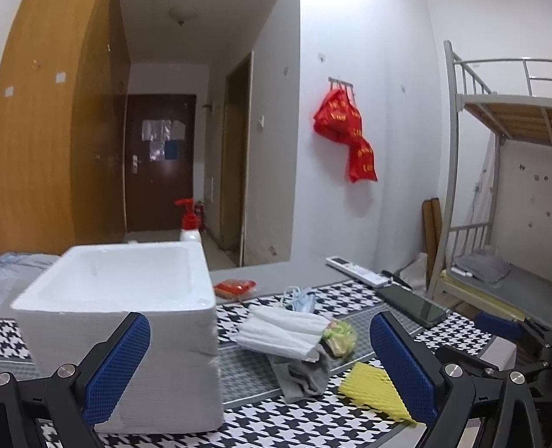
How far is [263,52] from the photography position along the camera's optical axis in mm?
1838

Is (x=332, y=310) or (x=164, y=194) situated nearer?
(x=332, y=310)

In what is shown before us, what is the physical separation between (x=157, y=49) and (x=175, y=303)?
12.286 feet

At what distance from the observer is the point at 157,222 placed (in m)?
3.692

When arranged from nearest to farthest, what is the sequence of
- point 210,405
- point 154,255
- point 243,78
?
point 210,405, point 154,255, point 243,78

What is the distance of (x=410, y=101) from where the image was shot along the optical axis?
184.9cm

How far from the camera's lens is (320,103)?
1.496m

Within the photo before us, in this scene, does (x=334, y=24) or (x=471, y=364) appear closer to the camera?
(x=471, y=364)

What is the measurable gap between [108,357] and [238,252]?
282.7 cm

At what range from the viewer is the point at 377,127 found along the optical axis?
1731 mm

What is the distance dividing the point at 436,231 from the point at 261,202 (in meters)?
1.634

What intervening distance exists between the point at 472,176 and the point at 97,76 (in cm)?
310.8

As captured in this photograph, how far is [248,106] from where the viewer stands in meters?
2.159

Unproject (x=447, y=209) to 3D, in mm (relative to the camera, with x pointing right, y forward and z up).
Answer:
(966, 1272, 92)

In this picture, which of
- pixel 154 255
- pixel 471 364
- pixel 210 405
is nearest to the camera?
pixel 471 364

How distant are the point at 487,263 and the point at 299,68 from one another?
1.689m

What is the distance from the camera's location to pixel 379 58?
1623 millimetres

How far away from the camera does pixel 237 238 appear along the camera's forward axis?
303.4 centimetres

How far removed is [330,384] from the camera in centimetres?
29.6

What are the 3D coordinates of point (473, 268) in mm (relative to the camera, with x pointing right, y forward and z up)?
(1229, 1303, -254)

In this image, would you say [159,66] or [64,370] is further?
[159,66]

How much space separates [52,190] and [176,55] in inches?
116.32

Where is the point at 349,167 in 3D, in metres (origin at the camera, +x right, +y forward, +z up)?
(0.480, 1.654, 0.367)
